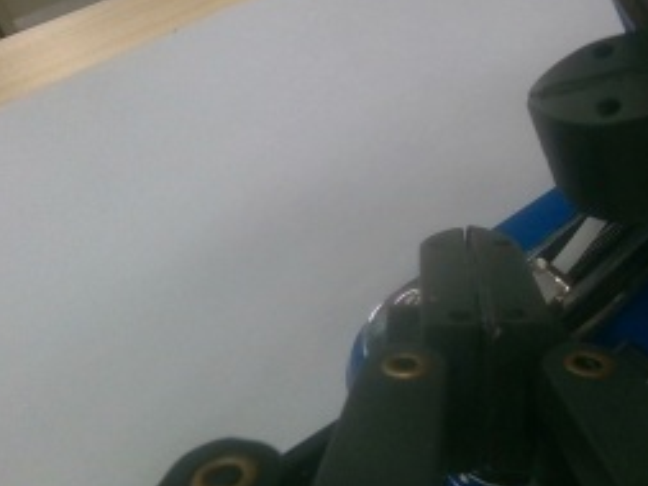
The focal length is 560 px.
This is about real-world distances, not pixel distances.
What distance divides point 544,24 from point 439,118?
78 mm

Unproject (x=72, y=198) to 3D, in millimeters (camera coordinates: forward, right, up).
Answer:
(190, -78, 14)

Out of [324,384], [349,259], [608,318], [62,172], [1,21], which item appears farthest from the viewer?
[1,21]

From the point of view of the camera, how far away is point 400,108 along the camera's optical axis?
19.8cm

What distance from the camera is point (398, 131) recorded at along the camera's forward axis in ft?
0.624

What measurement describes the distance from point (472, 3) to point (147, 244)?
0.566 feet

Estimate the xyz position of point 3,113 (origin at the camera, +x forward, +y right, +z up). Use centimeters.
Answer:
(22.5, -11.7, 4.8)

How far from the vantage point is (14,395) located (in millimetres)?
146

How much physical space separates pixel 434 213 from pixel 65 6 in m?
1.348

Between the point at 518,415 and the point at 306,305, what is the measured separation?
0.298ft

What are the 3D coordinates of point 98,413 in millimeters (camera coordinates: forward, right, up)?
(139, -52, -40)

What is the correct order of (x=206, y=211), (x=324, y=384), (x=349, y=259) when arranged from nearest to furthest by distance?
(x=324, y=384) < (x=349, y=259) < (x=206, y=211)

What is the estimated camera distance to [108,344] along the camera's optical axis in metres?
0.151

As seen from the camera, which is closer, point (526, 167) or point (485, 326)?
point (485, 326)

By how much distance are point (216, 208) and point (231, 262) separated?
0.023 meters

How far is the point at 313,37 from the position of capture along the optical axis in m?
0.237

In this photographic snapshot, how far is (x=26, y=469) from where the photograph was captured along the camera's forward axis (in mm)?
132

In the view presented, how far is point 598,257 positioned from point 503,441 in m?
0.058

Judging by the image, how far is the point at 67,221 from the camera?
18.3 centimetres

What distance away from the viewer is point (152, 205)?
18.2 centimetres

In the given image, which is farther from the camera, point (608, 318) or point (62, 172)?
point (62, 172)

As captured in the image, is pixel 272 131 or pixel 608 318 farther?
pixel 272 131

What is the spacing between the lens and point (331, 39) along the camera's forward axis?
234mm
